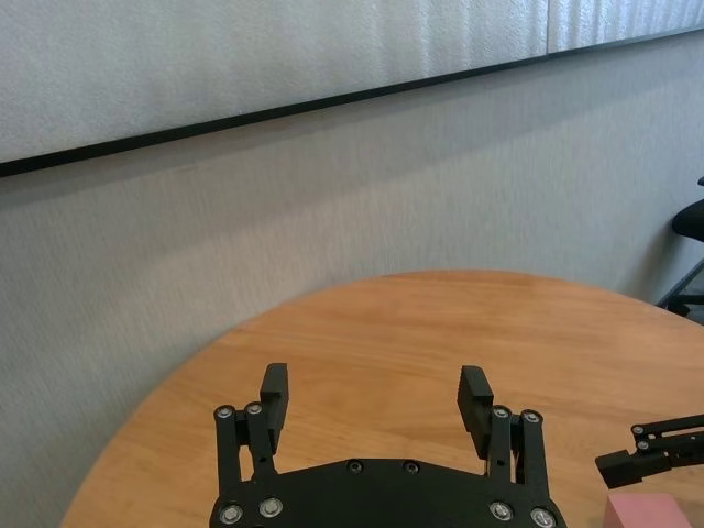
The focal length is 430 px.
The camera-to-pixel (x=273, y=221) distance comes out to 0.550 m.
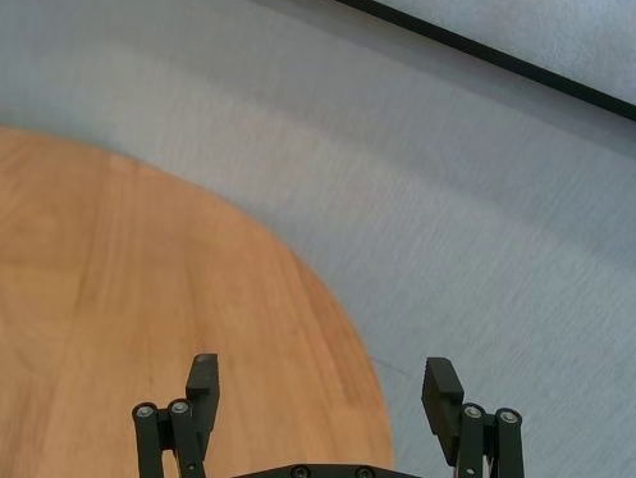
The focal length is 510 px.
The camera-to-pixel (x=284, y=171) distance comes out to 0.553 m.
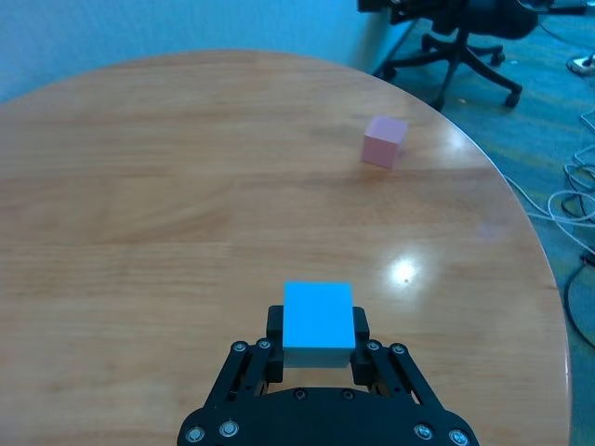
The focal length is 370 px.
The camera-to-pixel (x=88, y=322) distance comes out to 0.249 m.
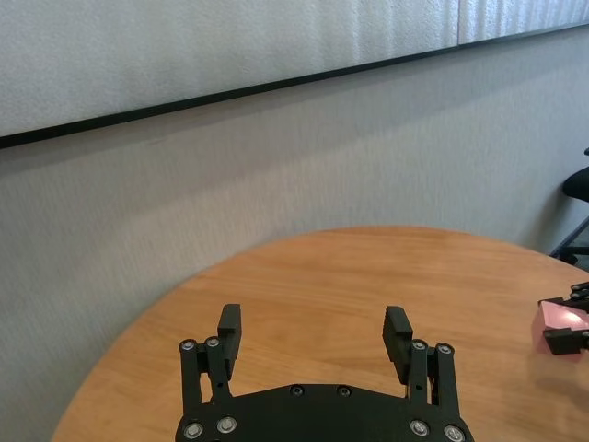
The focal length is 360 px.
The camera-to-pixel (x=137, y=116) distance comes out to 0.420 m.
